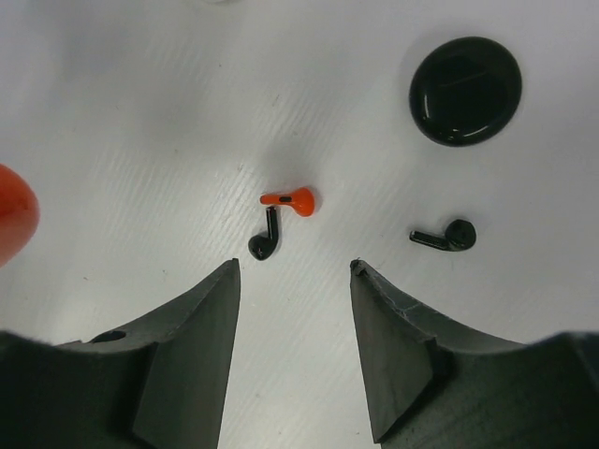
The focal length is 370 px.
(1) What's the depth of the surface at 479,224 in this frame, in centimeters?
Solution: Looks like 19.2 cm.
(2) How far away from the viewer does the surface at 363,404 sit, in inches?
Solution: It's 9.1 in away.
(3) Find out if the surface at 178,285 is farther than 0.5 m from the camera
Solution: No.
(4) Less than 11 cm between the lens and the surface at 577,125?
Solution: No.
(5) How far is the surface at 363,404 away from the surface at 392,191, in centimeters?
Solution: Around 13.6 cm, point to point.
